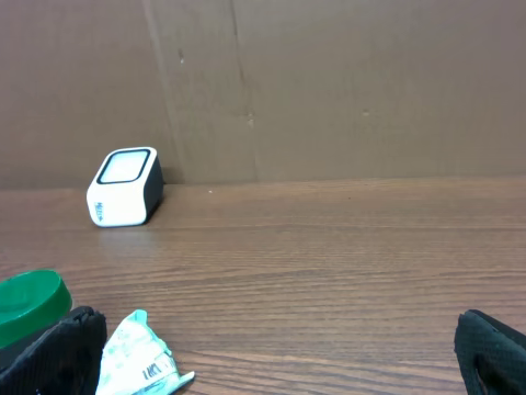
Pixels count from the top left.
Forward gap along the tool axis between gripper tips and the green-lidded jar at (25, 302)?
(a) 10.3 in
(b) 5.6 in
(b) 5.6 in
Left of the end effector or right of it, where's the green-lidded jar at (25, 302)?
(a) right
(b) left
(b) left
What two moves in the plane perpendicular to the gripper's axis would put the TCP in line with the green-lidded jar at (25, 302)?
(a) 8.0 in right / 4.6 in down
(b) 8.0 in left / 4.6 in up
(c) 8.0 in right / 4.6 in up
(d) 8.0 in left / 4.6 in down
(d) 8.0 in left / 4.6 in down
